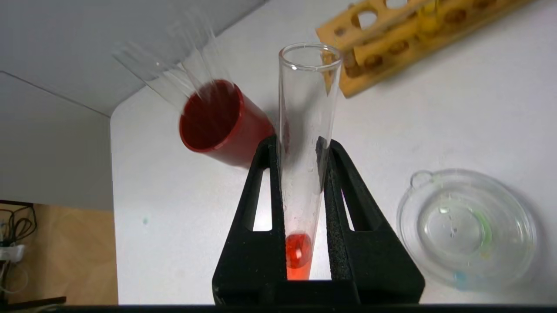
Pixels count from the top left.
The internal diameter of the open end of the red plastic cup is 7.4 cm.
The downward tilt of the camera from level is 60°.
